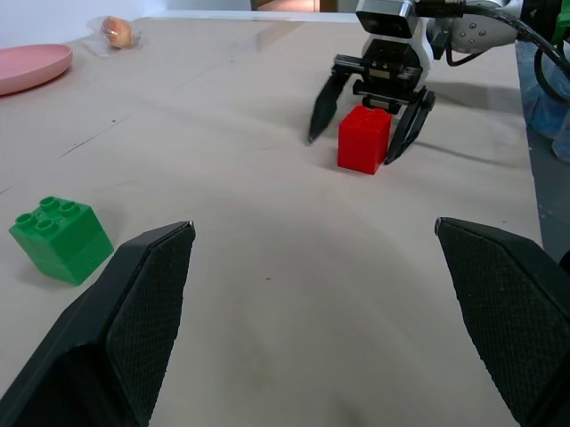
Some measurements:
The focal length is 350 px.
The width across the green cube at (54, 239) works out to 1.7 inches.
Going straight from the green cube at (54, 239) to the red cube at (363, 139) covers 8.0 inches.
Comparing the red cube at (363, 139) and the green cube at (54, 239), the smaller distance from the camera belongs to the green cube.
